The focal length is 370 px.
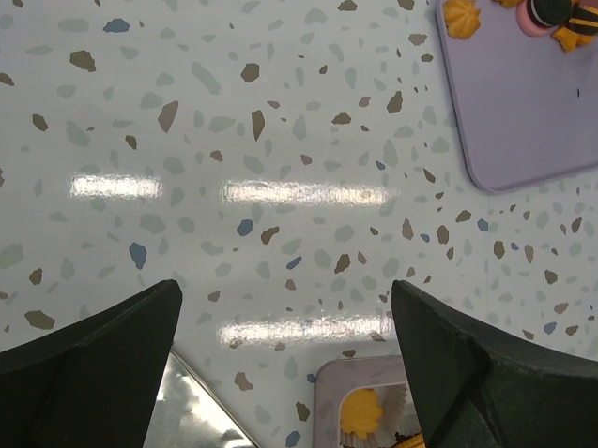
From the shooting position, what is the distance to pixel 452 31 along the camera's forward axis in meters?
0.36

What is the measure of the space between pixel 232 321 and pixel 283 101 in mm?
198

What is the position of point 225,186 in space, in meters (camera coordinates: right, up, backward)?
(-0.062, 0.032, -0.313)

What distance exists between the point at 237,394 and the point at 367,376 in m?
0.11

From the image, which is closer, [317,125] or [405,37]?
[317,125]

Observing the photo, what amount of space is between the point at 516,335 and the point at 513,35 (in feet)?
1.06

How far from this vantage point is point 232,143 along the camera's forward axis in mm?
314

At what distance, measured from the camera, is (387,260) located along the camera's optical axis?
35.0cm

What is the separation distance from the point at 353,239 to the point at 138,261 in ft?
0.61

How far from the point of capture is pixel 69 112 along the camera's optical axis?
0.931 ft

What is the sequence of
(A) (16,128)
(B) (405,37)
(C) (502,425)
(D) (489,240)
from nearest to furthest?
(C) (502,425) → (A) (16,128) → (B) (405,37) → (D) (489,240)

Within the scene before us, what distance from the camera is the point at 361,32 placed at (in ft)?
1.13

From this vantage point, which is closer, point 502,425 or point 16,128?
point 502,425

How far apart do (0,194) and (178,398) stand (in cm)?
20.9

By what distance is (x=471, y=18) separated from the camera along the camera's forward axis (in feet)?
1.17

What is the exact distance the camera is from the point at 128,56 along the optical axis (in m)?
0.29

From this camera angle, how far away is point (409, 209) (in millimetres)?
356

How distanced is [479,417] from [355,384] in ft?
0.75

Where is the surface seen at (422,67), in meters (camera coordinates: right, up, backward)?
(0.123, 0.155, -0.360)

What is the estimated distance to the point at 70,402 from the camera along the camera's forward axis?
7.7cm

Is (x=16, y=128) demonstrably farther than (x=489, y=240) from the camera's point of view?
No

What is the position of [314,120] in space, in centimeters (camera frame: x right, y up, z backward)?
(1.5, 9.4, -33.2)

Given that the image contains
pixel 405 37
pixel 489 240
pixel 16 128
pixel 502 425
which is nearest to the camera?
pixel 502 425
